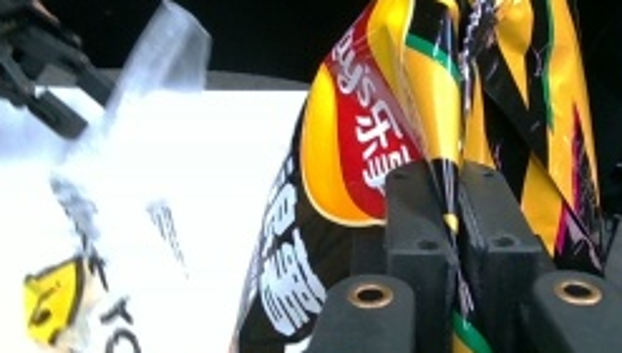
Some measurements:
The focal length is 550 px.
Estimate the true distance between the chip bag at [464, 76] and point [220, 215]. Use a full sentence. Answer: A string stretched from the chip bag at [464, 76] to point [220, 215] would measure 440 mm.
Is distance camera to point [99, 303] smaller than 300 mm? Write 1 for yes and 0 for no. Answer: 0
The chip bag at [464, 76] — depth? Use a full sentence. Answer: The chip bag at [464, 76] has a depth from the camera of 100 mm.
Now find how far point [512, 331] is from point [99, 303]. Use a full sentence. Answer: A string stretched from point [99, 303] to point [512, 331] would measure 340 mm.
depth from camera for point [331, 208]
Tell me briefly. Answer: The image puts point [331, 208] at a depth of 131 mm.
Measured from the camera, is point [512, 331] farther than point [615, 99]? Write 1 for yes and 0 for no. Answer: 0
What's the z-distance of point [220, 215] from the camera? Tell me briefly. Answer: Looking through the camera, point [220, 215] is about 523 mm away.
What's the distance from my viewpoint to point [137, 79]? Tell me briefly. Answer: Measured from the camera, point [137, 79] is 485 mm away.
